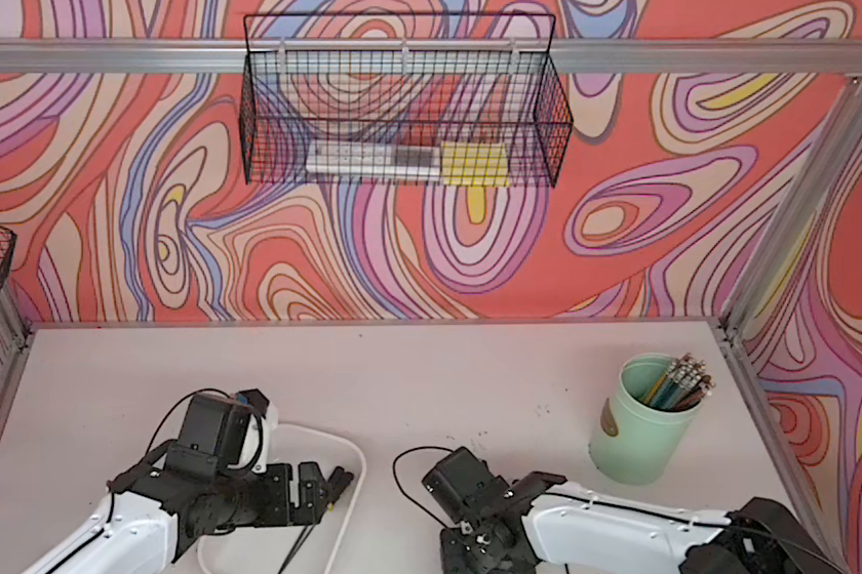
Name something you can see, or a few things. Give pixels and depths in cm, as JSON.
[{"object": "clear tube in basket", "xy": [406, 161], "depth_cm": 83.4}, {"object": "yellow box in basket", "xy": [459, 155], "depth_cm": 92.6}, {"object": "coloured pencils bundle", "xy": [682, 382], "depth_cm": 91.6}]
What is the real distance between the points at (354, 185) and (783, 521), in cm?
74.4
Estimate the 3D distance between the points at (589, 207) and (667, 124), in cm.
15.1
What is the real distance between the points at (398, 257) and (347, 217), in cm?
11.0
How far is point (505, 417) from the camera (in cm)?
111.6
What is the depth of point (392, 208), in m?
1.118
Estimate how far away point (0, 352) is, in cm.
123.2
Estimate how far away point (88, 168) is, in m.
1.050
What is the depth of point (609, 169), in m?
1.059
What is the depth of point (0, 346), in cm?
123.2
